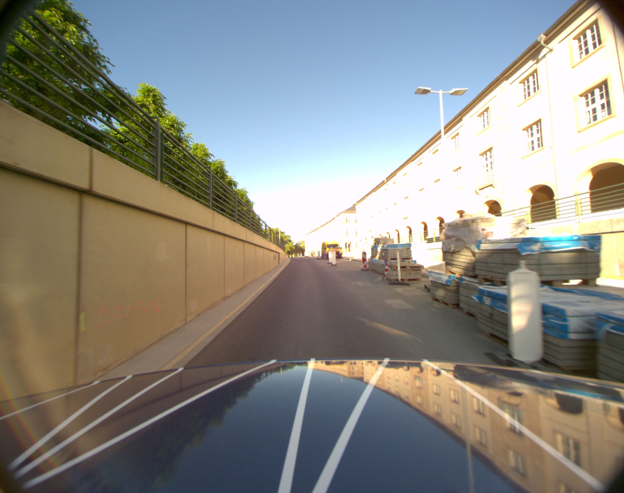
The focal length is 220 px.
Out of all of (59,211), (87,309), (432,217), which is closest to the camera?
(59,211)

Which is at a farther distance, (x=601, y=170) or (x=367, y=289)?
(x=601, y=170)

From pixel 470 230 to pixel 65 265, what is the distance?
6085mm

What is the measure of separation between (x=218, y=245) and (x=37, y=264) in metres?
3.89

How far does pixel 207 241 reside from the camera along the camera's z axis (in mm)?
5299

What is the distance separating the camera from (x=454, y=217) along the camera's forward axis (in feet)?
77.6

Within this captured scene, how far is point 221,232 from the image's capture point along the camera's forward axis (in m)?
5.97

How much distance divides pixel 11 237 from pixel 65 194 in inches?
22.0

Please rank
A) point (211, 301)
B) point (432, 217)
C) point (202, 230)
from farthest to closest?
point (432, 217)
point (211, 301)
point (202, 230)

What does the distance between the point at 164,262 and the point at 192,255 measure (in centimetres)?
90

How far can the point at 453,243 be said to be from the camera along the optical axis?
4754mm

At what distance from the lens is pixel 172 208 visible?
3878mm

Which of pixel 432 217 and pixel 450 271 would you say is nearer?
pixel 450 271

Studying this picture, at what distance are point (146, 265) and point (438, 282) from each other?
6.00m

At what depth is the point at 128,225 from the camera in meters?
3.05

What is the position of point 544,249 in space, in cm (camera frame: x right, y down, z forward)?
(337, 1, 320)

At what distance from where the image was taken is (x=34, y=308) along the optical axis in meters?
1.99

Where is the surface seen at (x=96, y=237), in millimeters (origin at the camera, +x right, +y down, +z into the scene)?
(-2552, -138, 2579)

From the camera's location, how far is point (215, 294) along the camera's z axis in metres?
5.72

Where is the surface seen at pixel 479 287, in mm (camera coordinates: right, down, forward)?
(3038, 695, 3993)

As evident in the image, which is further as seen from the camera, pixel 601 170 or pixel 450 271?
pixel 601 170

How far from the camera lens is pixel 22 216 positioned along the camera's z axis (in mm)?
1925

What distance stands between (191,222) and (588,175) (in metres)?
20.6
